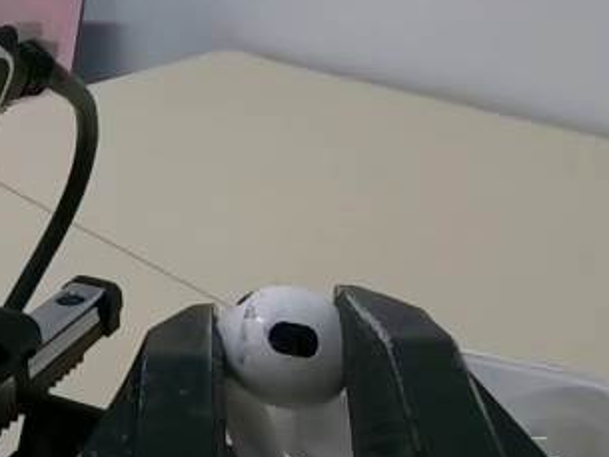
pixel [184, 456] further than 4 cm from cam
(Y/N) Y
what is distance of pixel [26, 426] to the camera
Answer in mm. 137 mm
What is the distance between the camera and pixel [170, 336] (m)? 0.083 m
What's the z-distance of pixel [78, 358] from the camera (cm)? 16.0 cm
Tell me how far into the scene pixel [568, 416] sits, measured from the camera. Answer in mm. 105 mm
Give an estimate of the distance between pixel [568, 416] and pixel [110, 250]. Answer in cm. 38.2 cm
